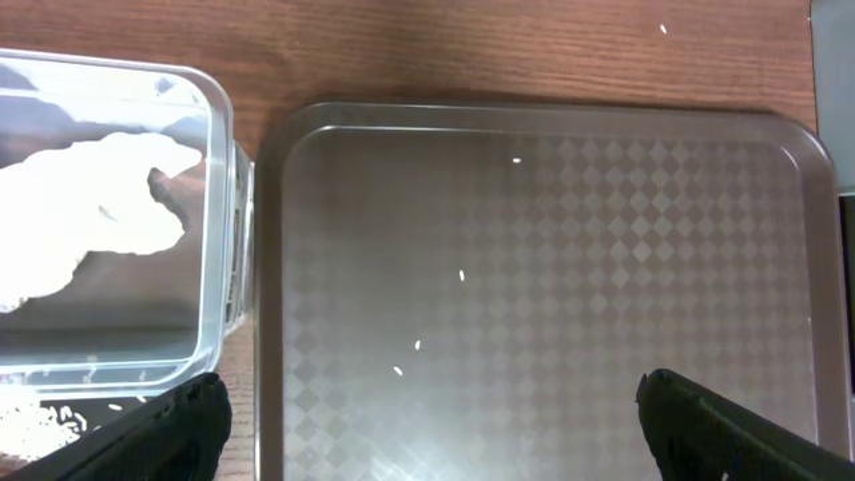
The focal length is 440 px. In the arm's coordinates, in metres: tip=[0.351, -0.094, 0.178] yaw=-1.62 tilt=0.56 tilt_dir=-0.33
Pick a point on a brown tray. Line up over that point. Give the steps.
Brown tray: pixel (521, 253)
Where the gripper would land: (378, 316)
Error right in the image ≈ 0.095 m
Error up in the image ≈ 0.043 m
Image right, in the arm's axes = (cos(yaw), sin(yaw)) = (cos(-1.62), sin(-1.62)) = (-0.049, -0.999)
Image up, in the arm's axes = (-sin(yaw), cos(yaw)) = (0.999, -0.049)
Move = error right * image right + error up * image up = 0.095 * (-0.049, -0.999) + 0.043 * (0.999, -0.049) = (0.038, -0.097) m
Target = tip + move = (0.351, -0.094) + (0.038, -0.097) = (0.389, -0.191) m
Length of the move = sqrt(0.038^2 + (-0.097)^2) = 0.104 m
Already lined up (within 0.02 m)? 0.104 >= 0.02, so no
